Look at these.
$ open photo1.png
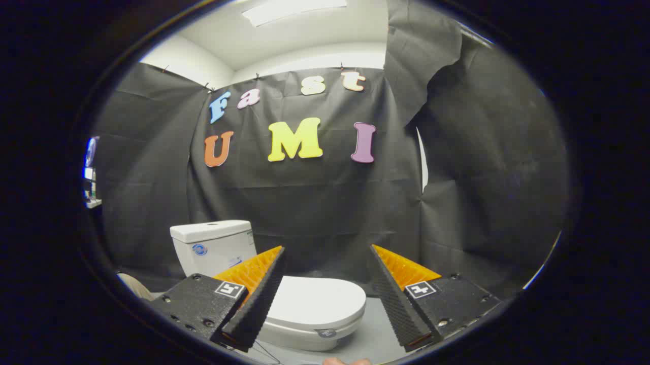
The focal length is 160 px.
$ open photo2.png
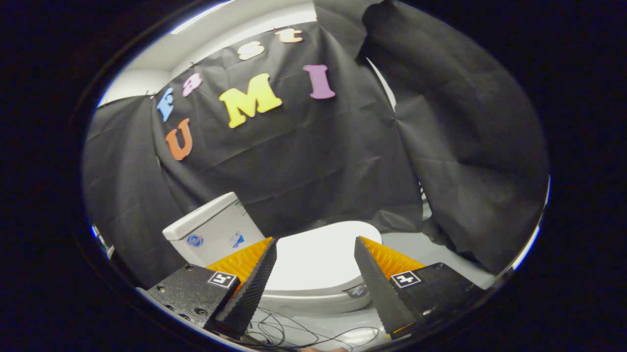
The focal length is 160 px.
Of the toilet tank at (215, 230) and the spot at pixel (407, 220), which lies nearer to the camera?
The toilet tank at (215, 230)
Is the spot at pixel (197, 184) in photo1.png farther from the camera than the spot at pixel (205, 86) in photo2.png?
Yes
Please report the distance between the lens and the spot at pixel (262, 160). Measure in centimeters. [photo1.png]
~114.3 cm
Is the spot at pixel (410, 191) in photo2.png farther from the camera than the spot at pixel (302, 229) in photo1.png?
No
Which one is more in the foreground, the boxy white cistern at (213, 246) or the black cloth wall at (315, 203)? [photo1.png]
The boxy white cistern
